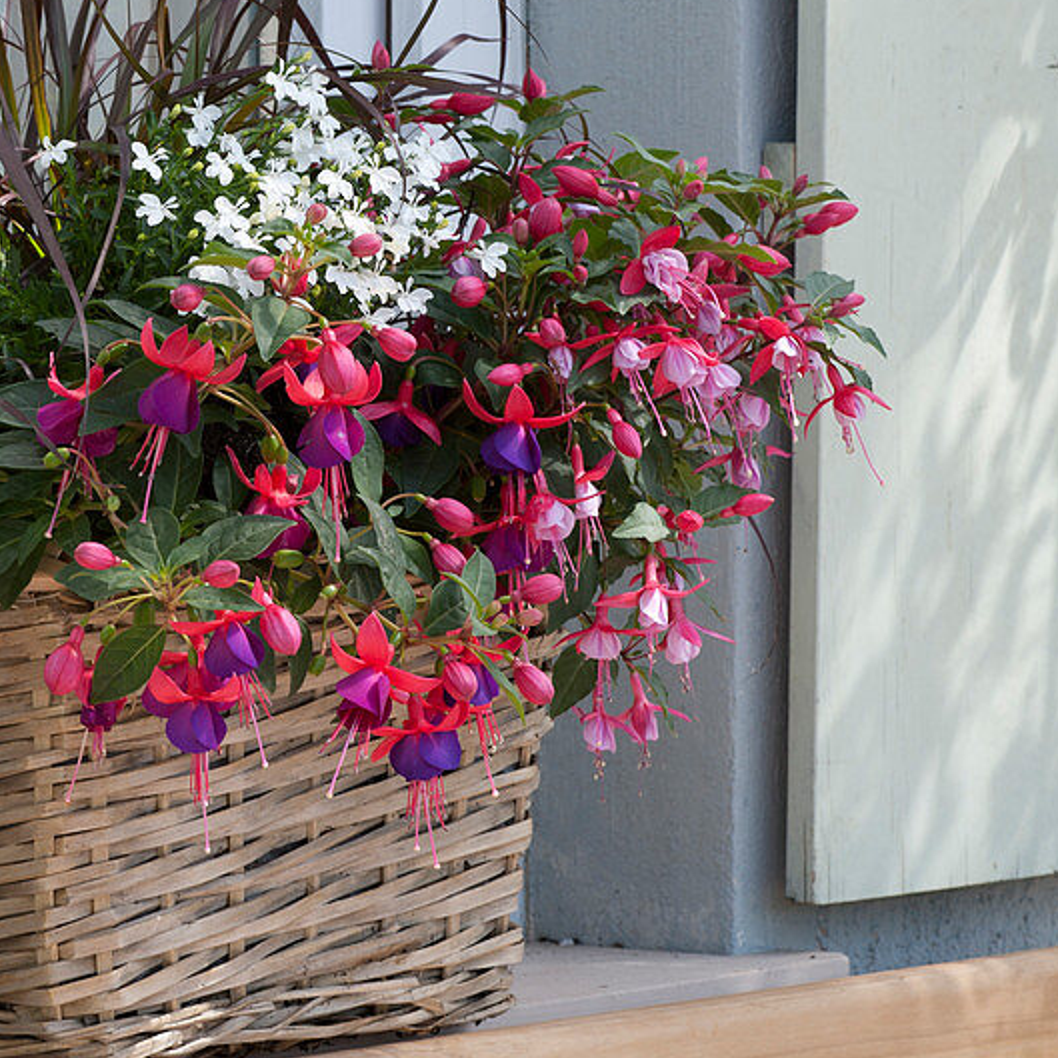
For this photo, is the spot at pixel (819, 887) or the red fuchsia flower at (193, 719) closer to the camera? The red fuchsia flower at (193, 719).
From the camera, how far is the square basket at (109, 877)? Approximately 170.4 centimetres.
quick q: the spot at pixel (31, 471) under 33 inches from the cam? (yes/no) No.
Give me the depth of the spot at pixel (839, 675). Approximately 206.9 centimetres.
